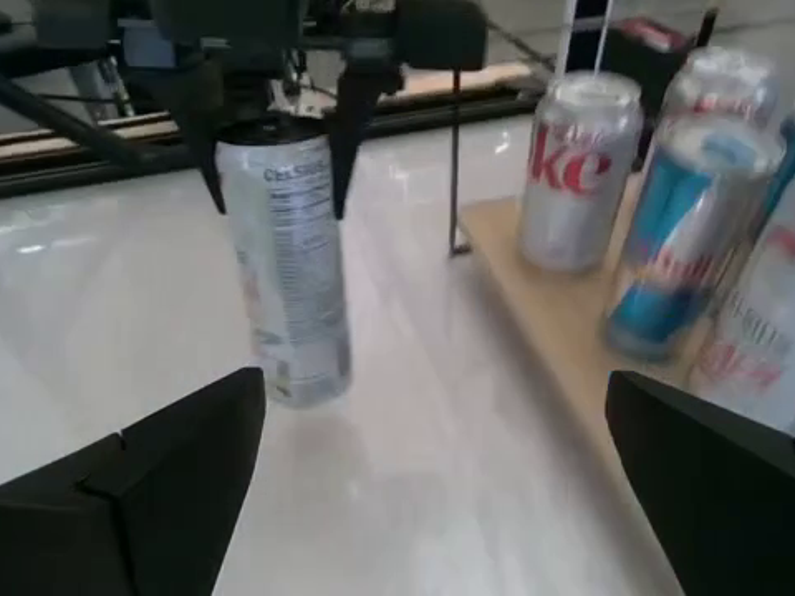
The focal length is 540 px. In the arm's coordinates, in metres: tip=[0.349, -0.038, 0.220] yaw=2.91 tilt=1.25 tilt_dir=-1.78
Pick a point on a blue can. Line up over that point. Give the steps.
Blue can: at (681, 232)
Where the gripper would land: below the picture
Error right in the picture ≈ 0.127 m
Error up in the picture ≈ 0.150 m
Picture right, in the arm's axes = (cos(yaw), sin(yaw)) = (cos(2.91), sin(2.91)) = (-0.973, 0.230)
Picture up, in the arm's axes = (-sin(yaw), cos(yaw)) = (-0.230, -0.973)
Move = error right × picture right + error up × picture up = 0.127 × (-0.973, 0.230) + 0.150 × (-0.230, -0.973) = (-0.158, -0.117) m
New position = tip + move = (0.349, -0.038) + (-0.158, -0.117) = (0.191, -0.155) m
Distance to move = √((-0.158)² + (-0.117)²) = 0.197 m
Lined up already (within 0.02 m)? 0.197 ≥ 0.02, so no
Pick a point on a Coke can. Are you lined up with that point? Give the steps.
Coke can: at (578, 166)
Where the gripper would land: below the picture
Error right in the picture ≈ 0.100 m
Error up in the picture ≈ 0.231 m
Picture right, in the arm's axes = (cos(yaw), sin(yaw)) = (cos(2.91), sin(2.91)) = (-0.973, 0.230)
Picture up, in the arm's axes = (-sin(yaw), cos(yaw)) = (-0.230, -0.973)
Move = error right × picture right + error up × picture up = 0.100 × (-0.973, 0.230) + 0.231 × (-0.230, -0.973) = (-0.150, -0.202) m
New position = tip + move = (0.349, -0.038) + (-0.150, -0.202) = (0.199, -0.240) m
Distance to move = √((-0.150)² + (-0.202)²) = 0.252 m
Lined up (within 0.02 m)? 0.252 ≥ 0.02, so no
